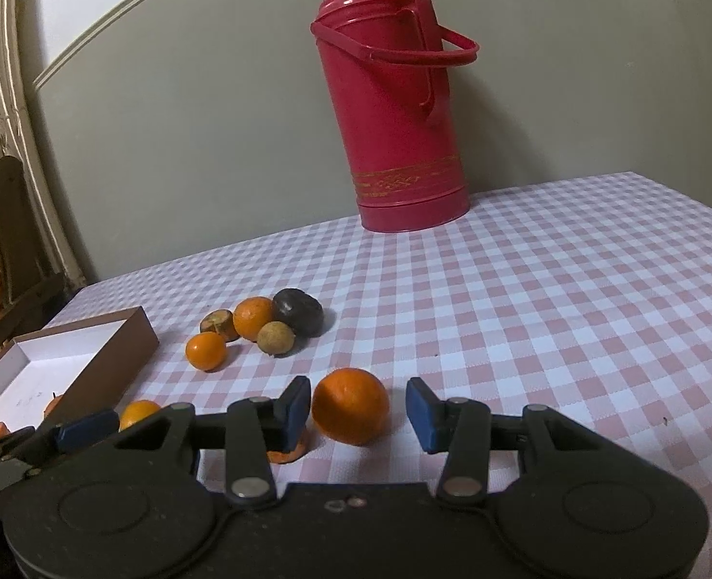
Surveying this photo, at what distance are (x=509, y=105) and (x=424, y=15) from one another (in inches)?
9.43

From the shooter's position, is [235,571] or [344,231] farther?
[344,231]

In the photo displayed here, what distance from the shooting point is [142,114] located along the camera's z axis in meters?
0.527

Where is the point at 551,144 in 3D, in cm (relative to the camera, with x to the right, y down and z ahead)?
(30.9, -23.2, 47.6)

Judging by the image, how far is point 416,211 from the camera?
0.414 meters

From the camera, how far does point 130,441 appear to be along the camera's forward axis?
6.9cm

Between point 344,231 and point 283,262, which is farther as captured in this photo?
point 344,231

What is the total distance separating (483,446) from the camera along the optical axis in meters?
0.069

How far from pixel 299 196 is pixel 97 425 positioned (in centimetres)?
47.6

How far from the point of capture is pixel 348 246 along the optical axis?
42.9cm

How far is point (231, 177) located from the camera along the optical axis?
0.570 metres

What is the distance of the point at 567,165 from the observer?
486mm

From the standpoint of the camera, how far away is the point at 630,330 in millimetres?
179

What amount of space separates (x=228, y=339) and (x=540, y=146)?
517 millimetres

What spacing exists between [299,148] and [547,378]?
49.4 centimetres

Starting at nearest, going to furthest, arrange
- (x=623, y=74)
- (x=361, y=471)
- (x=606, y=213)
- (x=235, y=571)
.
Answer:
(x=235, y=571)
(x=361, y=471)
(x=606, y=213)
(x=623, y=74)

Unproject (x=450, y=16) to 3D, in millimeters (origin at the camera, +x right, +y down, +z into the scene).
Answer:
(140, -410, 410)

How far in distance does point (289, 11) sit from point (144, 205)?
17.74 inches

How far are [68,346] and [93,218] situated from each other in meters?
0.440

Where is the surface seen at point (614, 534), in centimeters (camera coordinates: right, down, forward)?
(4.1, 3.8, 3.5)

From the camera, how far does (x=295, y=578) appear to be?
0.036 metres

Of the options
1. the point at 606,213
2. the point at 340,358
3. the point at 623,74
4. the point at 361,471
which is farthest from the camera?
the point at 623,74

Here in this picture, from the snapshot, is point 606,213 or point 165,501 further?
point 606,213
